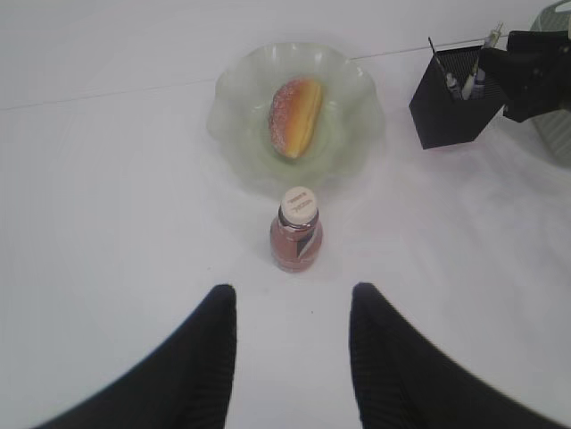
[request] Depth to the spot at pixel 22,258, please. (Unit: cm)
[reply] ~52.9 centimetres
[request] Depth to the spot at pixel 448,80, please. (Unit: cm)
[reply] ~49.3 centimetres
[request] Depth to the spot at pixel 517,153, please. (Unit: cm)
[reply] ~58.5 centimetres
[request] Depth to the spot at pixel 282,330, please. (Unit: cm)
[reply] ~49.9 centimetres
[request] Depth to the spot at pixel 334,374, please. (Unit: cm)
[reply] ~48.2 centimetres
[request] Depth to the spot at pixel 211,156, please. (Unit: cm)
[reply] ~58.1 centimetres
